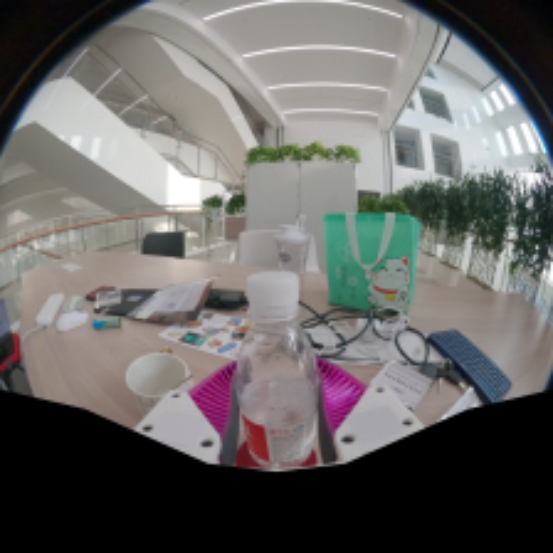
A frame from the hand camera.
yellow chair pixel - can't see any yellow chair
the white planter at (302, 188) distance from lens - 2.7 m
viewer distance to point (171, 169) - 4.1 m
